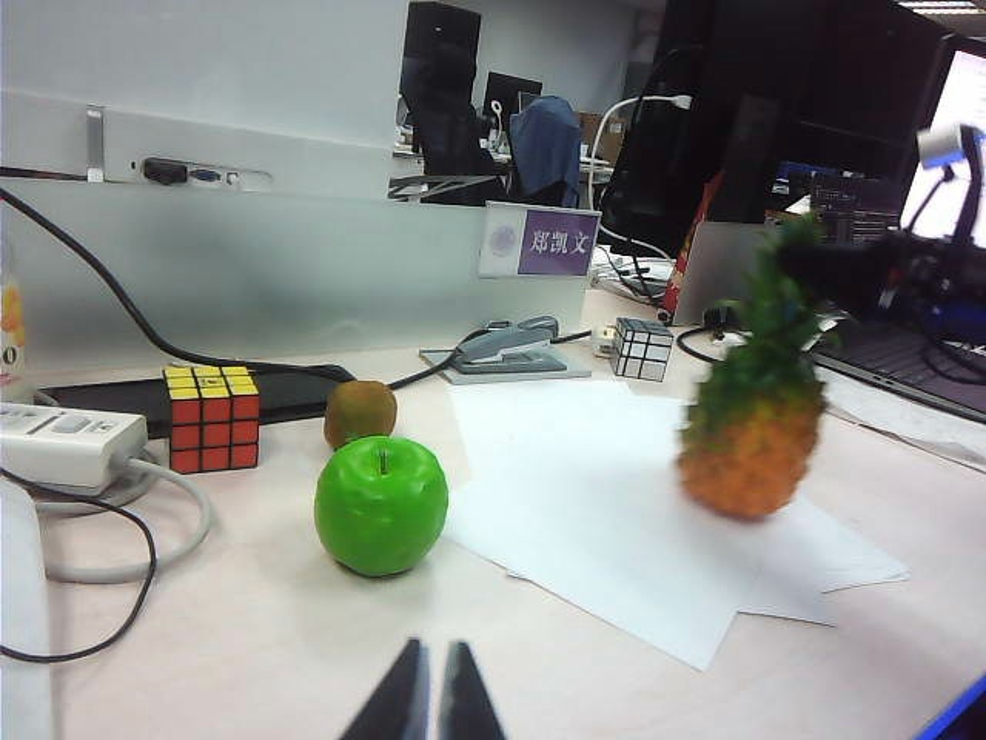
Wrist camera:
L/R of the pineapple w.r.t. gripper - right
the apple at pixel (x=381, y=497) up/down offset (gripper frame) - 16.6 cm down
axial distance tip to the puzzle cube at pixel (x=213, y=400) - 33.7 cm
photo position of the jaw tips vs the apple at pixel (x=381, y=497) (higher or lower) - lower
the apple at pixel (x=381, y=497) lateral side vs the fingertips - left
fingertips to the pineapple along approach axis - 35.3 cm
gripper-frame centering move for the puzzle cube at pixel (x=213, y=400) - 19.1 cm to the left, 16.6 cm down
